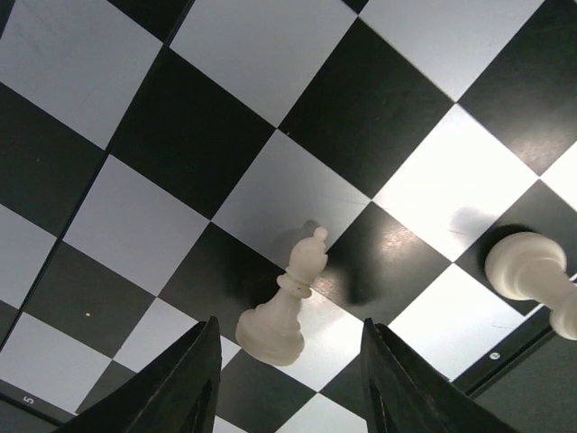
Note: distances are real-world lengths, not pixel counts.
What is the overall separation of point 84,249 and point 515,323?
0.436 ft

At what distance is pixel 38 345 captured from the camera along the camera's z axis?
0.12 m

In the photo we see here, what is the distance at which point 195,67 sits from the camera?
8.4cm

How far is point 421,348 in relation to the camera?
0.370ft

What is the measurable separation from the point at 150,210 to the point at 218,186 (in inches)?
0.82

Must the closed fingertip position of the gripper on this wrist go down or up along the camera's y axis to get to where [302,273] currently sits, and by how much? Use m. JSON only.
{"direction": "up", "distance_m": 0.018}

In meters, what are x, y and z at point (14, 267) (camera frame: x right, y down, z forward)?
(-0.083, 0.015, 0.106)

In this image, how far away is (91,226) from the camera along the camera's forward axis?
0.10 m

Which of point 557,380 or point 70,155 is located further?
point 557,380

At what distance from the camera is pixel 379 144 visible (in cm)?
9.0

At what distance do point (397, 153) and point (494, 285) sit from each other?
47 millimetres

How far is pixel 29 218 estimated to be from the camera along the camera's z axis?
0.10m

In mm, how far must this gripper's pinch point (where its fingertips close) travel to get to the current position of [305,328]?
16

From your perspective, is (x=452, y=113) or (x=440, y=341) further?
(x=440, y=341)

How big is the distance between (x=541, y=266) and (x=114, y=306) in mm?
122

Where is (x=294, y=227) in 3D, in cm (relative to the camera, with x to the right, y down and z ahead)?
(0.1, 0.2, 9.9)

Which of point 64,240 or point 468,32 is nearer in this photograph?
point 468,32

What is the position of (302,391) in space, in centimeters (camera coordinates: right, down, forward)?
(0.4, 5.9, 12.1)

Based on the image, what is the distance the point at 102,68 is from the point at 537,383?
6.50 inches

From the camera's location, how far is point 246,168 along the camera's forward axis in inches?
3.66

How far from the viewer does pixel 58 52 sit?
0.08 m

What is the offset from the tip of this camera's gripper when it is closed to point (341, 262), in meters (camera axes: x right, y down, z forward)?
(0.014, -0.021, 0.007)

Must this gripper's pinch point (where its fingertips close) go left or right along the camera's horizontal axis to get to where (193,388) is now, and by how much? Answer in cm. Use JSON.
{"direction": "left", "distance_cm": 2.0}

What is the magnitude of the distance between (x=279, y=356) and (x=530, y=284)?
67 millimetres

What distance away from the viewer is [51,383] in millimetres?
123
